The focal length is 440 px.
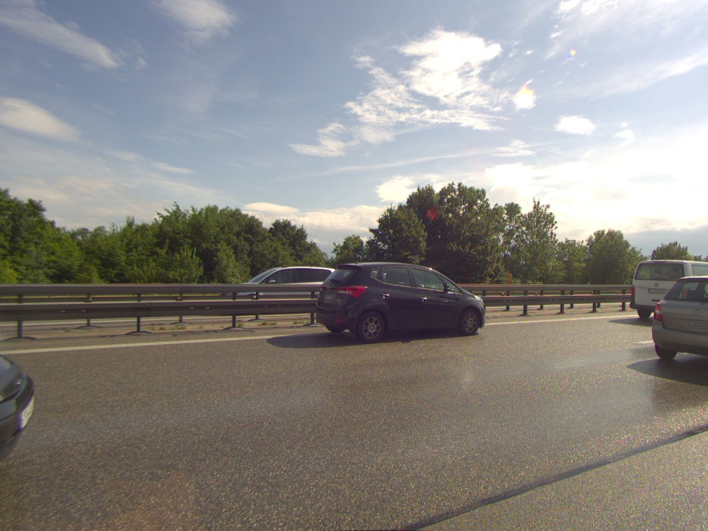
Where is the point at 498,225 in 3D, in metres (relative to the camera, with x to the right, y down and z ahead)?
(16.41, -4.39, 48.52)

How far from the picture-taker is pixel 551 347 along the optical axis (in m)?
8.17

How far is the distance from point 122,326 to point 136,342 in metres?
2.58

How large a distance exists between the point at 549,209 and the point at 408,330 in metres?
49.7

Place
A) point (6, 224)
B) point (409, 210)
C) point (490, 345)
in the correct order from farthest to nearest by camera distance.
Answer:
point (6, 224), point (409, 210), point (490, 345)

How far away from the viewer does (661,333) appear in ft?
22.0

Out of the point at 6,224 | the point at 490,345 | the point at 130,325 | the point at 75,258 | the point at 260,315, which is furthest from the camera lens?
the point at 75,258

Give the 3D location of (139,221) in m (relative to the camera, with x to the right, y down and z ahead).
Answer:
(-32.53, -6.51, 68.39)

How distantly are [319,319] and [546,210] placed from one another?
2045 inches

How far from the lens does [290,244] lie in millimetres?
73853

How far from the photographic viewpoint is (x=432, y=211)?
49818 millimetres

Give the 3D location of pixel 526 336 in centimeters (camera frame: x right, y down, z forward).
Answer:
(380, 150, 937)

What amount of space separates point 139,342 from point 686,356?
9829 millimetres

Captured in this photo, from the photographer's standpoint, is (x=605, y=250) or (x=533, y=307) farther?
(x=605, y=250)

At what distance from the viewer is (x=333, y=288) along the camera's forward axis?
835 centimetres

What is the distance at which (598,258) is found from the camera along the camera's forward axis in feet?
194

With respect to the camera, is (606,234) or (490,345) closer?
(490,345)

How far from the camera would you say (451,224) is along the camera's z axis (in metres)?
45.8

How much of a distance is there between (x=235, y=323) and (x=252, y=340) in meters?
2.33

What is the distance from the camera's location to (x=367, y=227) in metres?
45.1

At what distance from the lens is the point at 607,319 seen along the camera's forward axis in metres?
12.7

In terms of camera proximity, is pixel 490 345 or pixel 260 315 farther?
pixel 260 315

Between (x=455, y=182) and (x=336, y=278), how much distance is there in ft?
140
